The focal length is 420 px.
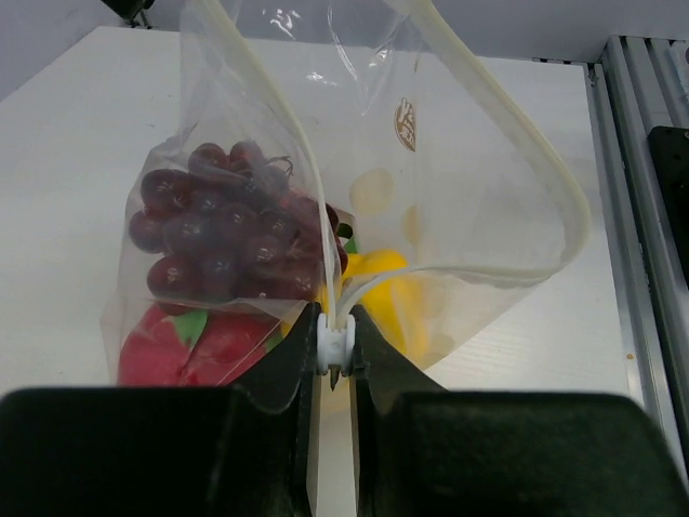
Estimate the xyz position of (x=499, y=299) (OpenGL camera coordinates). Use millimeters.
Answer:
(121, -32, -328)

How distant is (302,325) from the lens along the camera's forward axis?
0.122 meters

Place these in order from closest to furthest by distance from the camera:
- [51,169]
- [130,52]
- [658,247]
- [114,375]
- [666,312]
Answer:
1. [114,375]
2. [666,312]
3. [658,247]
4. [51,169]
5. [130,52]

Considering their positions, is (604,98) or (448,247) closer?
(448,247)

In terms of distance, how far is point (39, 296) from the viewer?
1.129ft

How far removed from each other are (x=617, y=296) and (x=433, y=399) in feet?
1.183

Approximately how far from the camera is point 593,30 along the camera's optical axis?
56.9cm

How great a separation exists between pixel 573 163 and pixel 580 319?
0.184 metres

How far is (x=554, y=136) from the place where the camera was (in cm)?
44.5

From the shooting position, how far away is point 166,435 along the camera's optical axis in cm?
3.1

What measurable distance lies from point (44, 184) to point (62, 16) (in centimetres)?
32.4

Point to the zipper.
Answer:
[538,161]

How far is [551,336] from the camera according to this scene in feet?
1.003

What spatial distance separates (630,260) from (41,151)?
601mm

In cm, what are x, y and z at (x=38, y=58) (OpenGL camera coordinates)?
(-41.4, 27.0, -56.8)

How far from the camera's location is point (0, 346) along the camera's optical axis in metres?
0.318

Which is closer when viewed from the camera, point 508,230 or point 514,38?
point 508,230

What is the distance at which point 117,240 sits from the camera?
37.8 cm

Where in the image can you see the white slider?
(335, 345)
